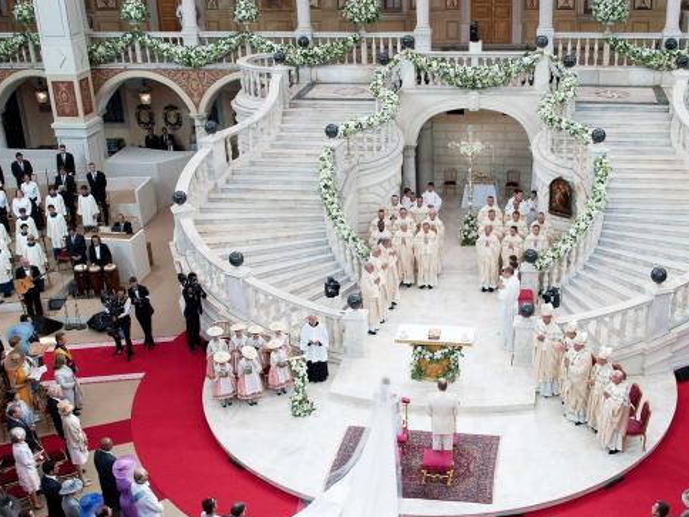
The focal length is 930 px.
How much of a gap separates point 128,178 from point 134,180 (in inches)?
8.3

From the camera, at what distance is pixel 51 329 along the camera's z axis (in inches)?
740

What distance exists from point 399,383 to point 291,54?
1243 centimetres

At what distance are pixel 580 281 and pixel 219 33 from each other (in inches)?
558

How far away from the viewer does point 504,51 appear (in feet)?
83.8

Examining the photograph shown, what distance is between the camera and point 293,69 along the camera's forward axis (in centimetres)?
2503

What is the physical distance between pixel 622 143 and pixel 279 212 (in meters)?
7.93

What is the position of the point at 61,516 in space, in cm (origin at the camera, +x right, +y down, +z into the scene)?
(-352, 323, 1182)

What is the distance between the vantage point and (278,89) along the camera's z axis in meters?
23.0

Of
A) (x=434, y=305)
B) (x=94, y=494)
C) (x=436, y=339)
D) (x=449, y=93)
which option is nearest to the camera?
(x=94, y=494)

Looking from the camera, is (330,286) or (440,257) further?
(440,257)

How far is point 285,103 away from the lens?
2360 centimetres

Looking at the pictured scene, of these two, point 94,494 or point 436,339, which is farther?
point 436,339

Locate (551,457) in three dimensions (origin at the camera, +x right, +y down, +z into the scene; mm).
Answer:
(3006, 2892, 13214)

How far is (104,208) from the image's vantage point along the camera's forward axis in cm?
2445

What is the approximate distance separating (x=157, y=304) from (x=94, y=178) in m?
5.76

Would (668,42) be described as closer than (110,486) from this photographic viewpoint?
No

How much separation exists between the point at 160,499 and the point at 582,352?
6486 millimetres

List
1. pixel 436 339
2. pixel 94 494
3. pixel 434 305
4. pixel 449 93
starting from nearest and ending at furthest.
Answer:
pixel 94 494, pixel 436 339, pixel 434 305, pixel 449 93

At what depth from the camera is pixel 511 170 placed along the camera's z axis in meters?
25.4

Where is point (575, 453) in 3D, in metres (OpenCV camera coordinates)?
(3.38, 2.85, 13.28)

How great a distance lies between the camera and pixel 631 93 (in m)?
23.1

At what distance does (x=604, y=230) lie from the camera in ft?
61.6
